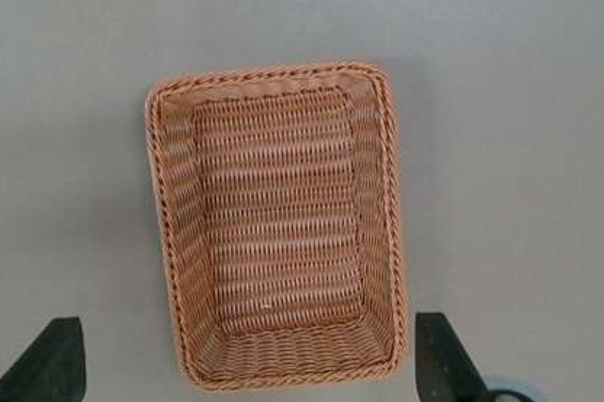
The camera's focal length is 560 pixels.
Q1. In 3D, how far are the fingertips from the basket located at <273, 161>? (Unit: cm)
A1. 44.4 centimeters

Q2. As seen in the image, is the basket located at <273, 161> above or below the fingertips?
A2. above

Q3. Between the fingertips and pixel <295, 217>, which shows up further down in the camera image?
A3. the fingertips

